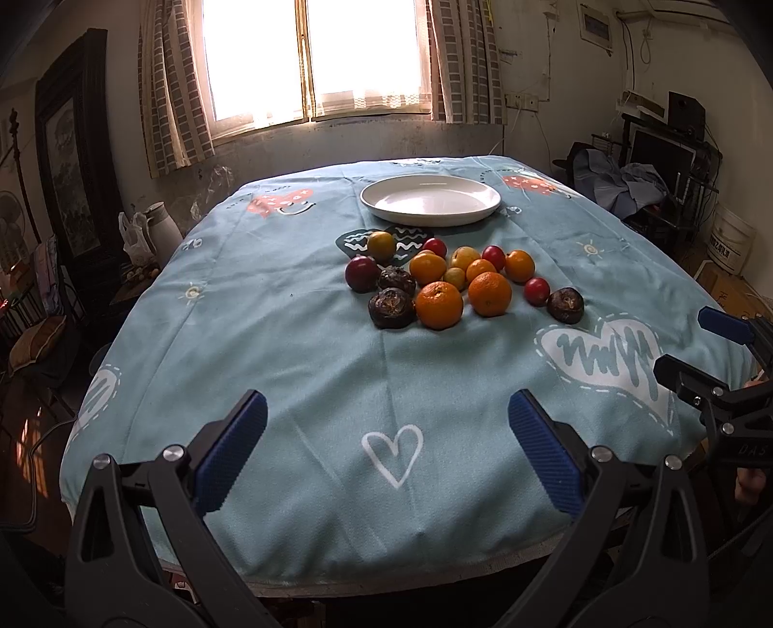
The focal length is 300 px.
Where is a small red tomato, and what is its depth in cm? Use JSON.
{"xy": [535, 291], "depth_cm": 29.3}
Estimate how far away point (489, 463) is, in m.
0.162
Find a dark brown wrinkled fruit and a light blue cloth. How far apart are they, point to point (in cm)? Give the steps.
Dark brown wrinkled fruit: pixel (390, 310), depth ≈ 28.2 cm
Light blue cloth: pixel (253, 304), depth ≈ 33.0 cm
Offset in the image plane ≈ 16.2 cm
Depth offset = 33.0 - 28.2 = 4.8 cm
Straight-line distance = sqrt(offset in the image plane^2 + depth offset^2) = sqrt(16.2^2 + 4.8^2) = 16.9 cm
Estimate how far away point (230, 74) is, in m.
0.916
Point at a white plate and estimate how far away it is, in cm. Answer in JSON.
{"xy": [411, 199], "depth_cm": 54.8}
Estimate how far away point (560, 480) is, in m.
0.064
